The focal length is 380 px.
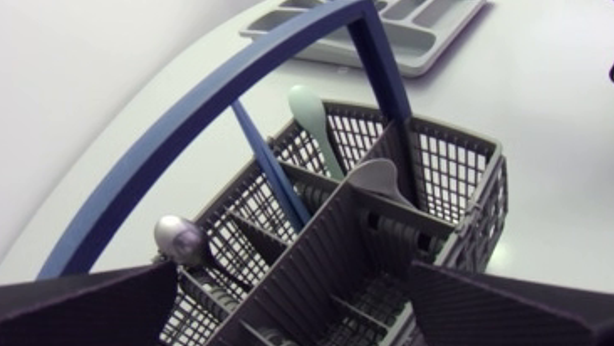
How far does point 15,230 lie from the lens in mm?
558

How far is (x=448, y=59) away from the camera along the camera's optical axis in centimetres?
47.3

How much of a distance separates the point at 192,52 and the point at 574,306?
881 millimetres

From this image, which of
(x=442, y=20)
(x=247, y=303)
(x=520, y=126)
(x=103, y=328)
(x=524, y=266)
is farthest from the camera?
(x=442, y=20)

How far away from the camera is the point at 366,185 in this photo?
0.230 metres

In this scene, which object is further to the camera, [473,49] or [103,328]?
[473,49]

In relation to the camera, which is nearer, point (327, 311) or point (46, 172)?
point (327, 311)

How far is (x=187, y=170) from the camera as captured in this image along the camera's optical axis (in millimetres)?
492

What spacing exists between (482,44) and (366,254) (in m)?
0.373

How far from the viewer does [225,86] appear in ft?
0.458

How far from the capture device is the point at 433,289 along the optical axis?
0.298 ft

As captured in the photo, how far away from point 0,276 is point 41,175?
213mm

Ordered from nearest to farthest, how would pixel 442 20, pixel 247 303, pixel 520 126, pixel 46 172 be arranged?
pixel 247 303 → pixel 520 126 → pixel 442 20 → pixel 46 172

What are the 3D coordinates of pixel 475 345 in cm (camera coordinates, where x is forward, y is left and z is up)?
(6.7, -3.5, -3.5)

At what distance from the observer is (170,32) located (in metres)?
0.849

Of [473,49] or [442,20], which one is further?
[442,20]

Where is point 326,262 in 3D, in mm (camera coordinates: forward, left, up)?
(241, -13, -58)

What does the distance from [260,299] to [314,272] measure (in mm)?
43

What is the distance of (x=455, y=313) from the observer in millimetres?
78

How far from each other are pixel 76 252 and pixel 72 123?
685mm

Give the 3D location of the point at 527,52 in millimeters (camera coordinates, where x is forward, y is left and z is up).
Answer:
(430, -297, 160)

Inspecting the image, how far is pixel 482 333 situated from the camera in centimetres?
6.5

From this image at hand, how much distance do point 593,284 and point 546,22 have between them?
42.1 cm
